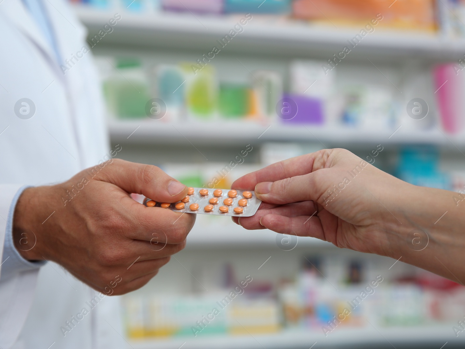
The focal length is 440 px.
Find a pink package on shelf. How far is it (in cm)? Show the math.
Pixel: (449, 97)
Opposite edges: (445, 64), (454, 132)
Apparent size = sqrt((454 - 445)**2 + (132 - 64)**2) = 69 px
Physical size ~ 17.6 cm
Depth = focal length * physical size / apparent size = 440 * 17.6 / 69 = 112.2 cm
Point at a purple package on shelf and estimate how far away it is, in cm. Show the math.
Pixel: (301, 110)
Opposite edges: (278, 103), (323, 113)
Apparent size = sqrt((323 - 278)**2 + (113 - 103)**2) = 46 px
Physical size ~ 11.2 cm
Depth = focal length * physical size / apparent size = 440 * 11.2 / 46 = 107.1 cm
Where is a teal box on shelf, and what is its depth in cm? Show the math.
Pixel: (422, 167)
Opposite edges: (400, 154), (450, 184)
Apparent size = sqrt((450 - 400)**2 + (184 - 154)**2) = 58 px
Physical size ~ 15.4 cm
Depth = focal length * physical size / apparent size = 440 * 15.4 / 58 = 116.8 cm
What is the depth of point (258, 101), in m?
1.06
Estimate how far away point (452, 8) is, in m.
1.14
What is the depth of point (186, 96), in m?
1.04
